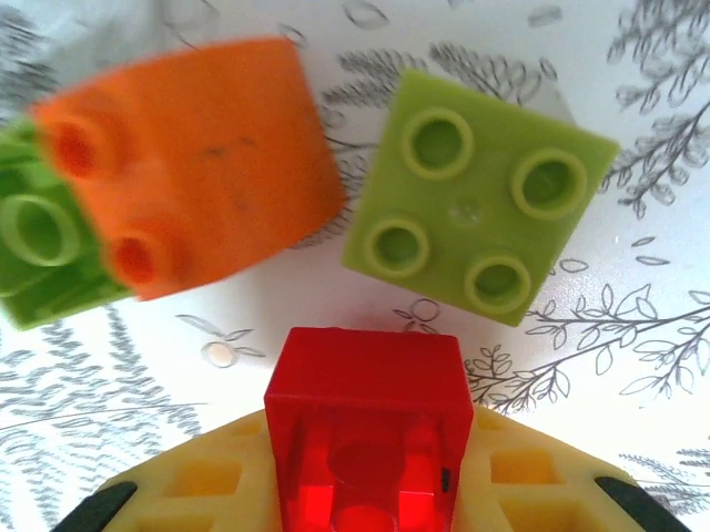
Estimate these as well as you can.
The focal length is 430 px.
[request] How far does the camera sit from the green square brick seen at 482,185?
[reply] 6.2 centimetres.
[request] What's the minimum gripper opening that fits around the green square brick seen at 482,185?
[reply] 3.0 centimetres.
